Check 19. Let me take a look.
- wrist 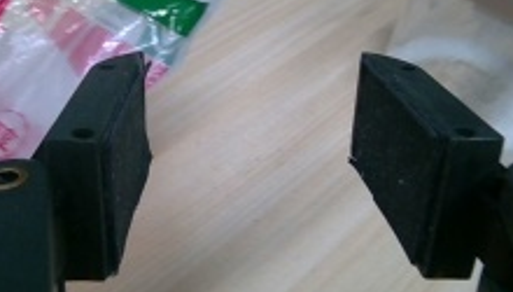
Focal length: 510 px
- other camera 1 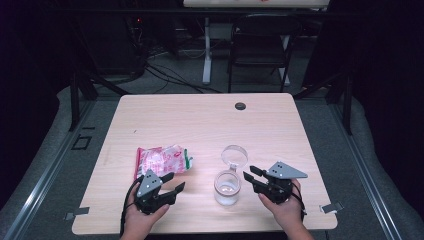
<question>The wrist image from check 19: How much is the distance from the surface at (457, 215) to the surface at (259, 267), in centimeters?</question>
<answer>11.4cm</answer>
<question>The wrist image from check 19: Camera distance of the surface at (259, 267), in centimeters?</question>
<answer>18.8cm</answer>
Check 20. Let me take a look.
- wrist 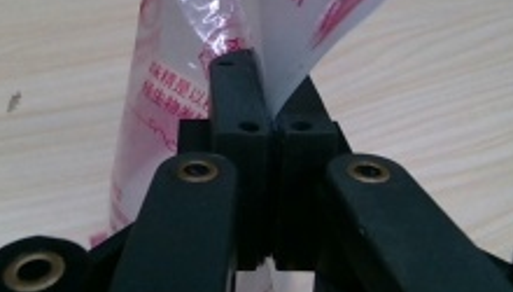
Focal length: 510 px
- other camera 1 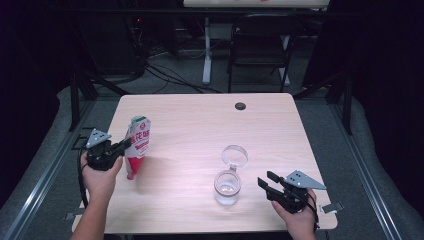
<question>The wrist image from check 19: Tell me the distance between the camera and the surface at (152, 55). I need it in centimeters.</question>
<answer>14.7cm</answer>
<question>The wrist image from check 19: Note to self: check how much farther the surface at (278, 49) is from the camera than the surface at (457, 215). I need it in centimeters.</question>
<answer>17.5cm</answer>
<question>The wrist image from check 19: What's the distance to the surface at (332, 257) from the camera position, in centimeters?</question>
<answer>19.4cm</answer>
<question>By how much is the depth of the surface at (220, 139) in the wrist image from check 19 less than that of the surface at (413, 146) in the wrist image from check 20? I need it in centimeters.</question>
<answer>8.9cm</answer>
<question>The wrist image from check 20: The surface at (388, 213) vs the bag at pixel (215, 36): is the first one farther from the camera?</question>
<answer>No</answer>
